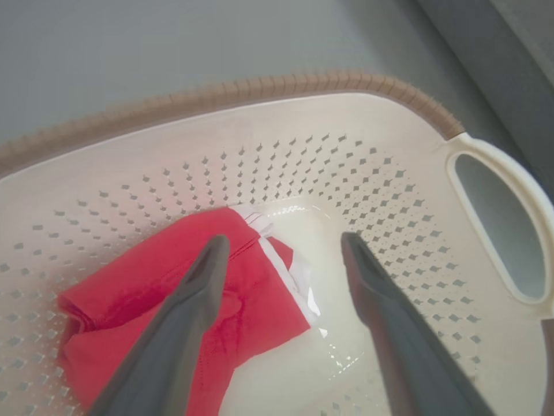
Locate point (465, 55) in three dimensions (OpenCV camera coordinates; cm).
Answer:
(23.2, -18.8, 33.3)

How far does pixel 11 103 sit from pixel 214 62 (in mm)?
220

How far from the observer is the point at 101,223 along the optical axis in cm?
20.6

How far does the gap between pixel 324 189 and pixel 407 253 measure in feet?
0.313

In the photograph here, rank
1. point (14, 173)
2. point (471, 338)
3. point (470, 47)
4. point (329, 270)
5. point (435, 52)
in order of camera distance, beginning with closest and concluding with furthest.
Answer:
point (14, 173)
point (471, 338)
point (329, 270)
point (470, 47)
point (435, 52)

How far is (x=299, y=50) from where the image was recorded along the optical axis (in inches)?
15.31

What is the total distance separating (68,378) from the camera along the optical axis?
0.176 meters

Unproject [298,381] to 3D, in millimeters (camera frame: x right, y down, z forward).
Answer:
(20, 159, 248)

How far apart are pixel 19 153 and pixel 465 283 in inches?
10.66

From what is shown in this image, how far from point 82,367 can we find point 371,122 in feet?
0.806

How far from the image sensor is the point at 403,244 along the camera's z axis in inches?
8.80

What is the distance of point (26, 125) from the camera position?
0.292m

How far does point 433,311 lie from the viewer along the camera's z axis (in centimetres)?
20.8

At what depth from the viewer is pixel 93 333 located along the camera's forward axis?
179 millimetres

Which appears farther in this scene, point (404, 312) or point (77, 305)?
point (77, 305)

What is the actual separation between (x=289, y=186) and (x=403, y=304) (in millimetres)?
206

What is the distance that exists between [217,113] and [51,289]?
167 mm

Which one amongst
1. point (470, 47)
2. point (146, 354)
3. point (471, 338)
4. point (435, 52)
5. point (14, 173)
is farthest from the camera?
point (435, 52)

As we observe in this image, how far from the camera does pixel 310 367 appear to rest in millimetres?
254

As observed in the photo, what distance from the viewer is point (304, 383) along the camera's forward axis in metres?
0.248

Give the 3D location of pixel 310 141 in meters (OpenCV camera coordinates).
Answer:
(0.027, -0.051, 0.218)

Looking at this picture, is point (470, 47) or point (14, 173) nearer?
point (14, 173)

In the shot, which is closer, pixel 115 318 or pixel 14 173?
pixel 14 173
